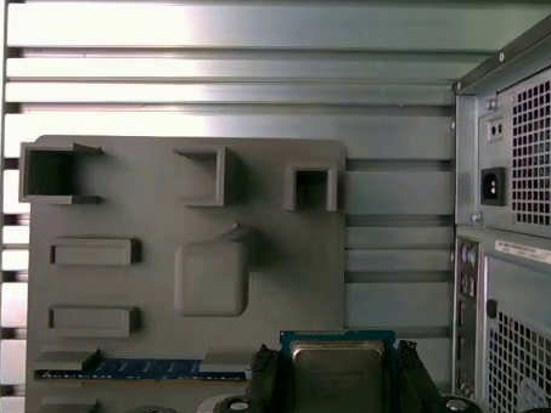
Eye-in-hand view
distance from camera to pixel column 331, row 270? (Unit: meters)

Roughly 0.337 meters

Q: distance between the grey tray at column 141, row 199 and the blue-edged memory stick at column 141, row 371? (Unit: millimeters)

Roughly 114 millimeters

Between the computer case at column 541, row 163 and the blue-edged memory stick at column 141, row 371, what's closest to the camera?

The computer case

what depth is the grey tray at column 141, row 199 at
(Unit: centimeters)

Roughly 34.0 centimeters

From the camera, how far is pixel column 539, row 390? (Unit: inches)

Roughly 8.3 inches

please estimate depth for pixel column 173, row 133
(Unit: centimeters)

Roughly 34.5 centimeters

